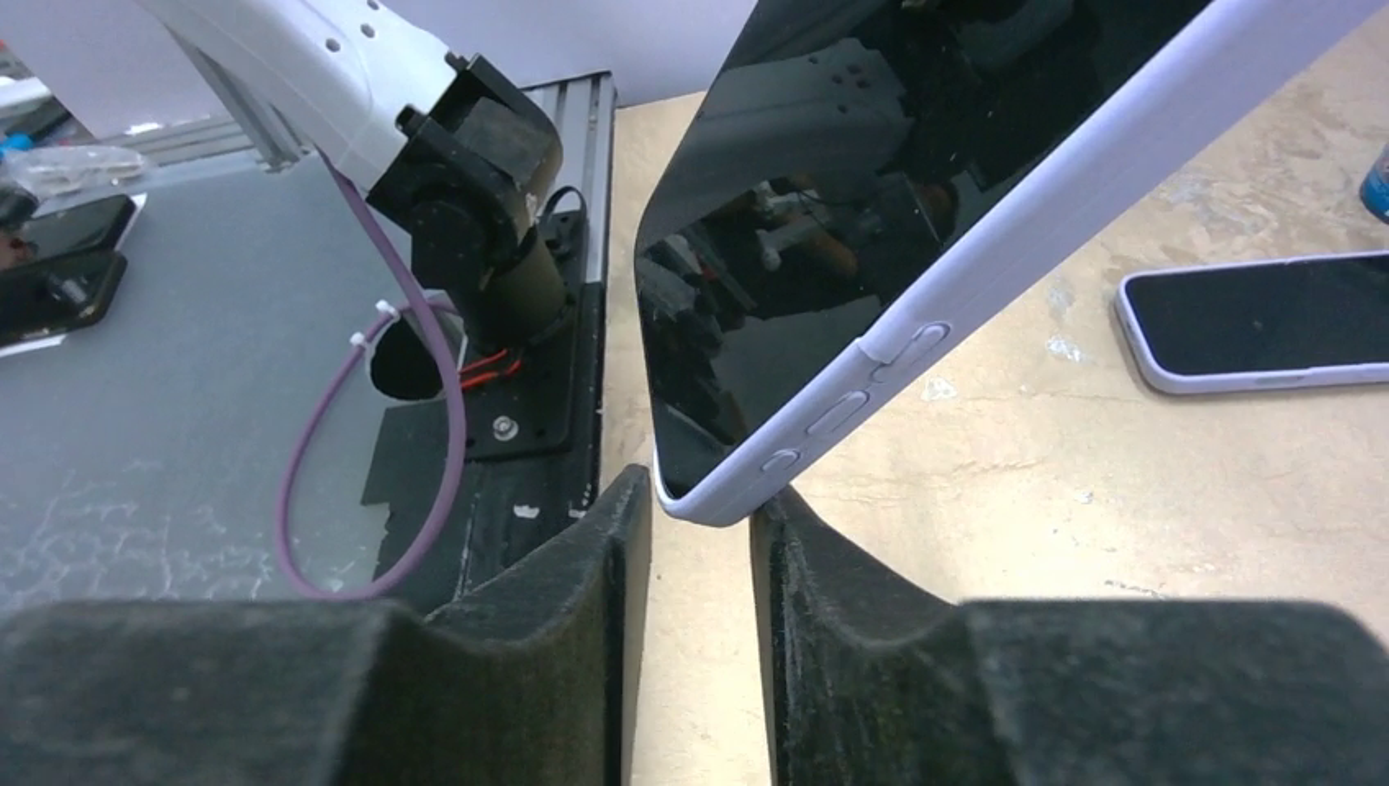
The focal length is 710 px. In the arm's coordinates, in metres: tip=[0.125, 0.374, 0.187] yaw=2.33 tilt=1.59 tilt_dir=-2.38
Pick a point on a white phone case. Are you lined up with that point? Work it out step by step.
White phone case: pixel (1252, 41)
Going straight down, the gripper lands at: (700, 477)
Gap right in the image ≈ 0.060 m
Gap up in the image ≈ -0.030 m (measured in the arm's xy plane; from this camera angle, the point appears above the landing spot)
Image right, in the arm's axes = (cos(yaw), sin(yaw)) = (cos(2.33), sin(2.33)) = (-0.688, 0.725)
Image up, in the arm's axes = (-sin(yaw), cos(yaw)) = (-0.725, -0.688)
Move = gap right * image right + gap up * image up = 0.060 * (-0.688, 0.725) + (-0.030) * (-0.725, -0.688) = (-0.020, 0.064) m
Goal = tip + move = (0.125, 0.374) + (-0.020, 0.064) = (0.105, 0.438) m
Distance to move = sqrt((-0.020)^2 + 0.064^2) = 0.067 m
Lined up (within 0.02 m)? 0.067 >= 0.02, so no
